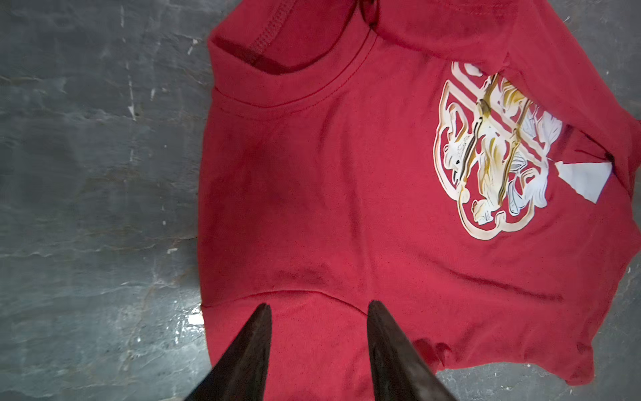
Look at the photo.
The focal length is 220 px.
**Question:** Please tell me the depth of the surface at (x=428, y=373) as seen from the camera.
**Answer:** Its depth is about 6.2 centimetres.

**Question:** Give the 3D distance separating the surface at (x=258, y=379) and the surface at (x=558, y=98).
**Answer:** Estimated: 34.3 centimetres.

**Question:** Estimate the distance that separates the surface at (x=428, y=373) and the surface at (x=316, y=223).
**Answer:** approx 9.5 centimetres

**Question:** From this vantage point, how far off is the surface at (x=125, y=163)?
**Answer:** Maybe 11.1 centimetres.

**Question:** Report the depth value at the surface at (x=584, y=334).
**Answer:** About 28.5 centimetres from the camera.

**Question:** How much distance separates the camera from the surface at (x=558, y=98)?
**Answer:** Approximately 23.1 centimetres.

**Question:** Check if the surface at (x=258, y=379) is closer to camera than the surface at (x=316, y=223).
**Answer:** Yes

**Question:** What depth would a depth sensor at the camera report for the surface at (x=469, y=388)?
**Answer:** Approximately 21.7 centimetres.

